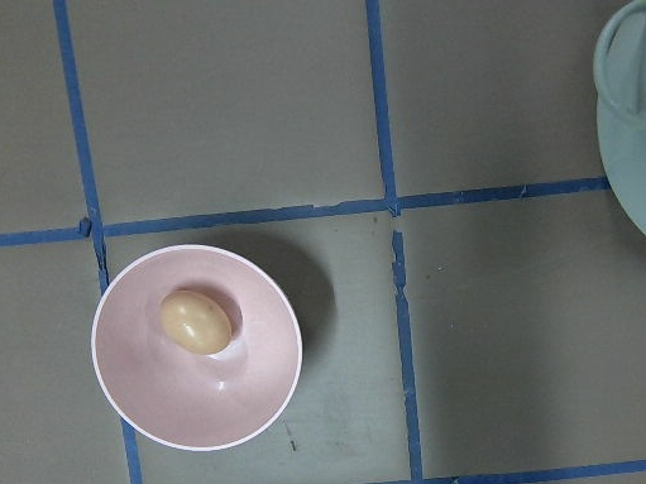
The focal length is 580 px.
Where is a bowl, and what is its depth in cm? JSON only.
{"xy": [237, 403], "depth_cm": 46.7}
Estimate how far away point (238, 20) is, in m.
0.448
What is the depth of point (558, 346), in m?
0.481
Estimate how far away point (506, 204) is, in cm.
46.5
